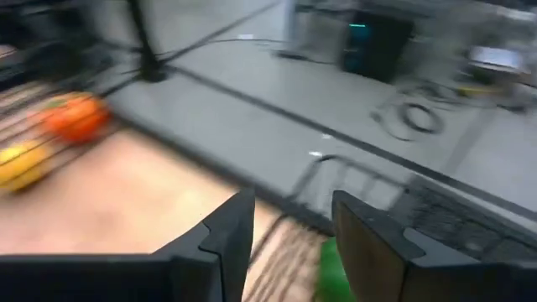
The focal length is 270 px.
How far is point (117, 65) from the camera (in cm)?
210.8
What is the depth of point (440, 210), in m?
0.349
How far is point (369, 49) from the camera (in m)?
2.117
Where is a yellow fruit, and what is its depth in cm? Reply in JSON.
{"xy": [21, 156], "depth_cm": 34.1}
